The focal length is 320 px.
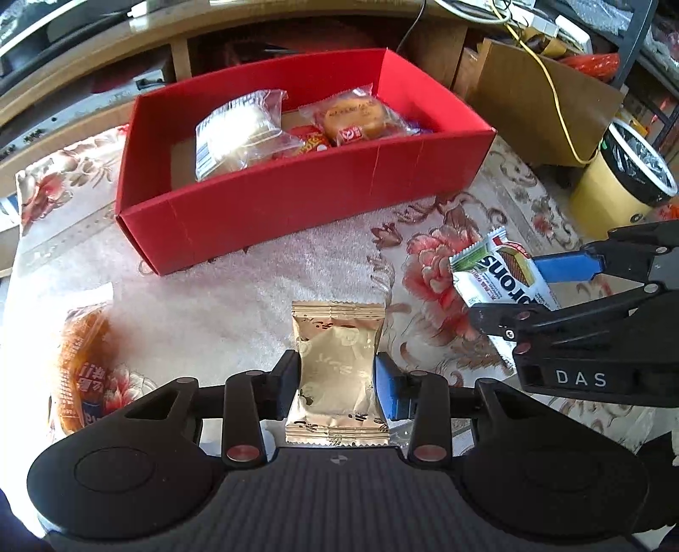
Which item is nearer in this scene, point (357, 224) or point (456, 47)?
point (357, 224)

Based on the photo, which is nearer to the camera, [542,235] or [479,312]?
[479,312]

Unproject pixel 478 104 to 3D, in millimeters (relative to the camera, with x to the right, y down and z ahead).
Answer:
(217, -282, 398)

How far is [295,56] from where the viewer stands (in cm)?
26.3

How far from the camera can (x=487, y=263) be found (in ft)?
0.56

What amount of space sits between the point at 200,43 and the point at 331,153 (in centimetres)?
30.7

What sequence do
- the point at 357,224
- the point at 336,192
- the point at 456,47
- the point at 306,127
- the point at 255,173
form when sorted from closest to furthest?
the point at 255,173
the point at 336,192
the point at 357,224
the point at 306,127
the point at 456,47

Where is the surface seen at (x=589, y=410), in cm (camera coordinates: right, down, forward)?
(20.0, 10.0, 18.0)

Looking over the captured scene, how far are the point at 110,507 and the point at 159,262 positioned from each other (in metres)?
0.19

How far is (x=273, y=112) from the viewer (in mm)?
223

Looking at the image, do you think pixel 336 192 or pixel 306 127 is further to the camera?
pixel 306 127

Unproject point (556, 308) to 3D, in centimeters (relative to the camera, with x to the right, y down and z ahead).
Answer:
(13.8, 1.4, 16.6)

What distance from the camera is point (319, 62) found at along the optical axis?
27.8cm

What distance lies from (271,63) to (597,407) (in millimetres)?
437

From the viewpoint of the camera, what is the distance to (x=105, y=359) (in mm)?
163

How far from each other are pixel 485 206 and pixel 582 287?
12.3cm

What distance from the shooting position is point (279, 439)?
0.529 feet

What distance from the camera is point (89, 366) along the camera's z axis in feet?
0.49

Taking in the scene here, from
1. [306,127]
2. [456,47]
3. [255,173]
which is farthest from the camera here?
[456,47]

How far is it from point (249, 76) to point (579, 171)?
0.82 m

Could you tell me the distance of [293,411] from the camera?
0.461 feet

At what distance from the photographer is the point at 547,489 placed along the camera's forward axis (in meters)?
0.04

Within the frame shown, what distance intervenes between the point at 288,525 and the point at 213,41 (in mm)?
480
